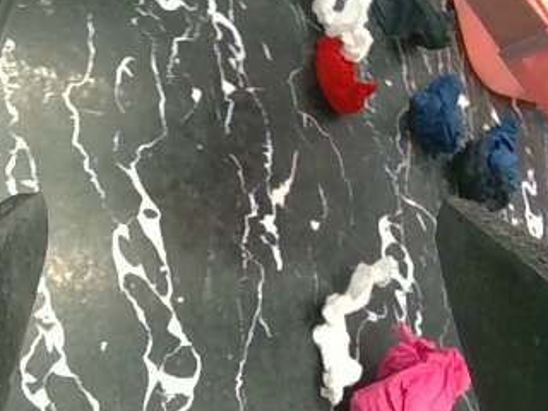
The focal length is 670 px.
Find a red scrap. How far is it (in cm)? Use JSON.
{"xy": [343, 79], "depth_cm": 37.0}
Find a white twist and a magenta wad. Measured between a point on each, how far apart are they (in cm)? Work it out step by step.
White twist: at (338, 357), depth ≈ 31.5 cm
Magenta wad: at (408, 410), depth ≈ 29.8 cm
Gap in the image plane ≈ 3.5 cm
Depth gap = 31.5 - 29.8 = 1.7 cm
Distance = sqrt(gap in the image plane^2 + depth gap^2) = sqrt(3.5^2 + 1.7^2) = 3.9 cm
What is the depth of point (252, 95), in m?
0.343
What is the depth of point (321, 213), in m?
0.349
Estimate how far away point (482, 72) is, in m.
0.498
